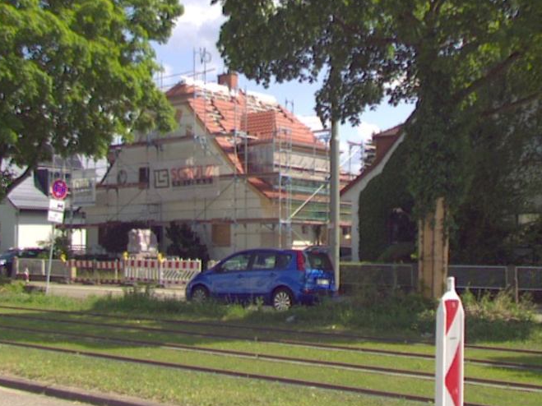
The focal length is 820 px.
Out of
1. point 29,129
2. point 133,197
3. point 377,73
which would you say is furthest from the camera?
point 133,197

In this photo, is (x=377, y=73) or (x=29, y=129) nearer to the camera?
(x=377, y=73)

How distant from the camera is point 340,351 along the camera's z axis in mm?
12286

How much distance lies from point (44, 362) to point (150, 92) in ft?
54.8

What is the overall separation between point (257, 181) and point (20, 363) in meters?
28.7

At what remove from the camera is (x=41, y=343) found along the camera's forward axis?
518 inches

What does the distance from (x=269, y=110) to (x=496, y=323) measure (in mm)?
33193

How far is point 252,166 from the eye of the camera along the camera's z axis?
39.2 meters

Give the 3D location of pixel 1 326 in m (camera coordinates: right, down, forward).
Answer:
(-5.46, 2.43, 16.33)

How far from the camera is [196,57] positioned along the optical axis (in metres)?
39.2

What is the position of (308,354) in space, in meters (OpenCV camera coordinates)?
(0.54, 2.12, 11.78)

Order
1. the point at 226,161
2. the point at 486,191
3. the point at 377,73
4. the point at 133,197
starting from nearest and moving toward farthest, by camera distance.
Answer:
the point at 377,73
the point at 486,191
the point at 226,161
the point at 133,197

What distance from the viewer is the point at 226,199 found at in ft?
127

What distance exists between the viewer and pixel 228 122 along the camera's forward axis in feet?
137

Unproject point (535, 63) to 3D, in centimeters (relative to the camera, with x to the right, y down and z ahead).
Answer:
(621, -320, 1973)

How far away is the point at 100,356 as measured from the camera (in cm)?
1138

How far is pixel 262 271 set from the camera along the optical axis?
762 inches

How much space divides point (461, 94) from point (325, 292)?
193 inches

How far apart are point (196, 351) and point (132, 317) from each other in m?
6.68

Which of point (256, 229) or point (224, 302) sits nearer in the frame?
point (224, 302)

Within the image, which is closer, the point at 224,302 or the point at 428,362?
the point at 428,362

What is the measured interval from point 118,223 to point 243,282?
24952 millimetres

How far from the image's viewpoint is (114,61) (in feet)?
83.9
